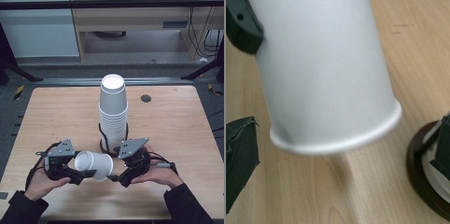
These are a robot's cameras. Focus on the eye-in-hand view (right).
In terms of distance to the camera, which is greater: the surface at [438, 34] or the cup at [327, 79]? the surface at [438, 34]
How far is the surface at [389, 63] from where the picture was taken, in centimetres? 29.8 cm
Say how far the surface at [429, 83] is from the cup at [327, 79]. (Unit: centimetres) 22.5 cm
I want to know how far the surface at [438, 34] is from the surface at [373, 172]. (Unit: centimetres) 27.5 cm
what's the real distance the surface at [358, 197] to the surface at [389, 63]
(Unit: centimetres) 19.5 cm
